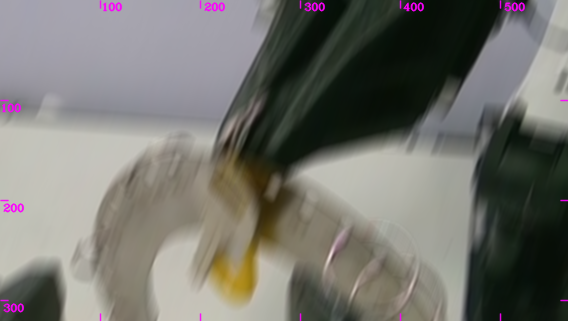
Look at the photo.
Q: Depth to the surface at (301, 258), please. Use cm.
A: around 17.8 cm
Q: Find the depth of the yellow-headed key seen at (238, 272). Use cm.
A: around 19.0 cm
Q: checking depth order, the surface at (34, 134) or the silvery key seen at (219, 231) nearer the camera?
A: the silvery key seen at (219, 231)
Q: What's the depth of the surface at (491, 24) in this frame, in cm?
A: around 23.6 cm
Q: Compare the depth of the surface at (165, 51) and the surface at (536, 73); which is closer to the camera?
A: the surface at (536, 73)
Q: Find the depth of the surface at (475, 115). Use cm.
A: around 87.8 cm
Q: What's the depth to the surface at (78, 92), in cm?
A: around 100.4 cm
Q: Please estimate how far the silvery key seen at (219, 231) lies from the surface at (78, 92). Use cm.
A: around 87.8 cm
